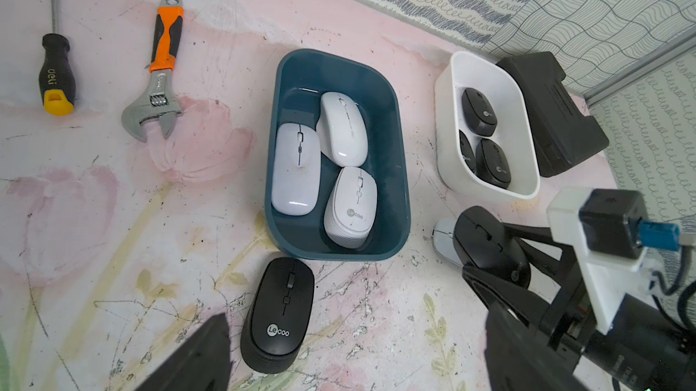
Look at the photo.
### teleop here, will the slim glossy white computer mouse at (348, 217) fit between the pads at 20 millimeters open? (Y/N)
N

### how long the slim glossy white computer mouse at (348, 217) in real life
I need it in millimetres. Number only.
96

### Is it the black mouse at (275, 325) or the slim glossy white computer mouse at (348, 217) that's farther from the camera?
slim glossy white computer mouse

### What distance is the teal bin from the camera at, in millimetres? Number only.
417

